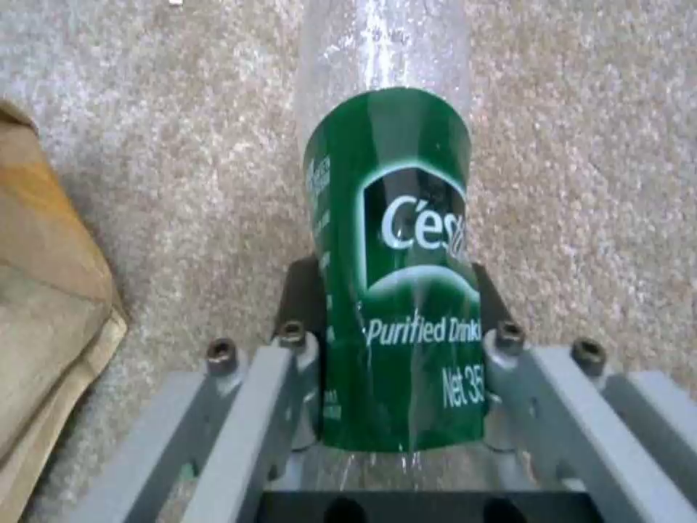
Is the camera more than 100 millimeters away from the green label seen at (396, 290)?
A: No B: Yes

A

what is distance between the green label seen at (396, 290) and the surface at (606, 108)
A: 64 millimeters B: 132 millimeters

B

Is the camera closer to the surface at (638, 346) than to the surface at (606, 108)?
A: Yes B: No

A

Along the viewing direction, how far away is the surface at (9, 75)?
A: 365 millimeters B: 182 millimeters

B

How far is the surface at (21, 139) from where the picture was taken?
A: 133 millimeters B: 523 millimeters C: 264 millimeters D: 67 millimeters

A

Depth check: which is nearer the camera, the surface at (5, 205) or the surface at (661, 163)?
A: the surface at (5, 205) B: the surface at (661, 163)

A

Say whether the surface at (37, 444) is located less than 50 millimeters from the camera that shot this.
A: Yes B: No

B

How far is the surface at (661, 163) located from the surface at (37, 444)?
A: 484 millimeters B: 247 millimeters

B

